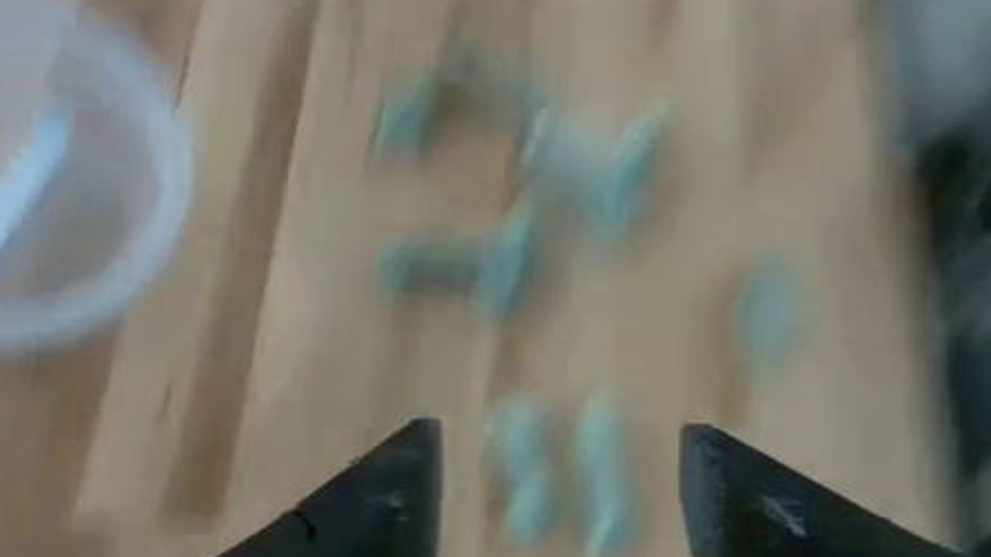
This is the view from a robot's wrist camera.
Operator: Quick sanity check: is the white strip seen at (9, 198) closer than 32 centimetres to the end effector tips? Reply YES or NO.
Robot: YES.
